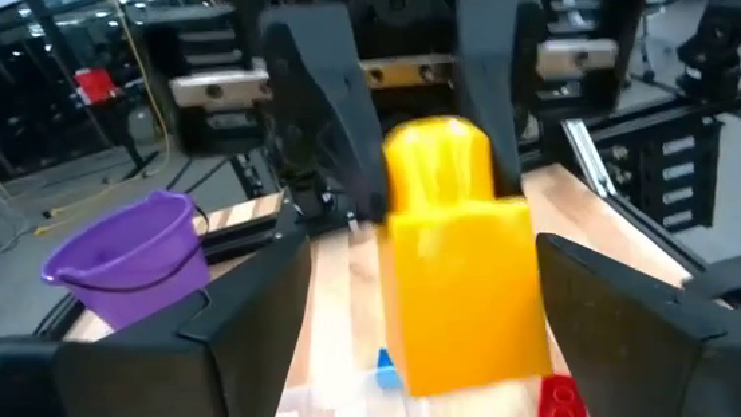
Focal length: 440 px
> How far does the glossy yellow plastic brick sit from the gripper fingertips? Round it.
Roughly 2 centimeters
